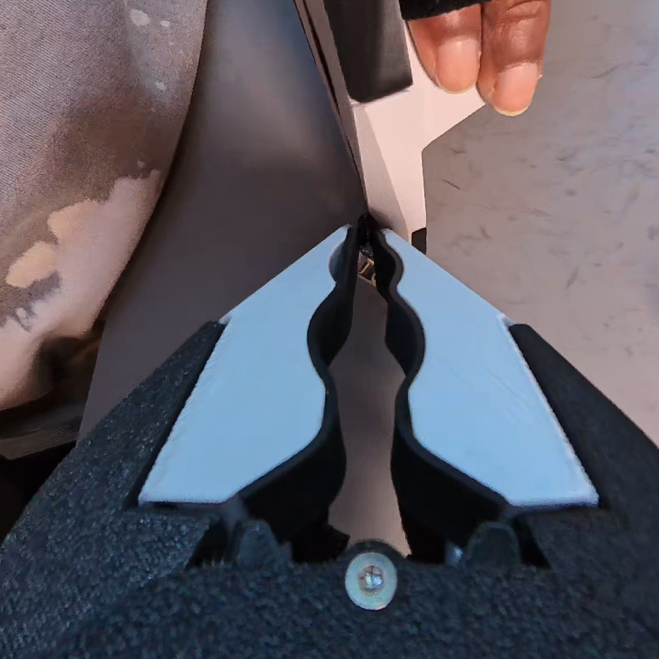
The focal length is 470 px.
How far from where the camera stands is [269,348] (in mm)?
92

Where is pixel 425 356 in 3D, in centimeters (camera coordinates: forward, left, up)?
(8.8, -1.9, -0.5)

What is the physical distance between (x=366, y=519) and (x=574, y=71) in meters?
0.18

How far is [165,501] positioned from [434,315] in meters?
0.06

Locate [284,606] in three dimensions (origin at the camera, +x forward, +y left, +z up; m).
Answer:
(0.054, 0.004, -0.029)

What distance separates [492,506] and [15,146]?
0.681ft

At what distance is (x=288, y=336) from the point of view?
0.09m

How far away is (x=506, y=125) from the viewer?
0.15 m

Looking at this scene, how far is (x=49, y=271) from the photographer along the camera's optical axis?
8.62 inches

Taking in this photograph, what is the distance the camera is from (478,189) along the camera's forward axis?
0.522 feet

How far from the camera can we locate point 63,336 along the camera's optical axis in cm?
24.5

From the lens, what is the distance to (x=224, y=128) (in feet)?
0.68

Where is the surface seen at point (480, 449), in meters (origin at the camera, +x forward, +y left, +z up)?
(0.071, -0.023, -0.018)

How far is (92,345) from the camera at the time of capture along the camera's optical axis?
277 millimetres

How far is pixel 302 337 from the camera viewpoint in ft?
0.31
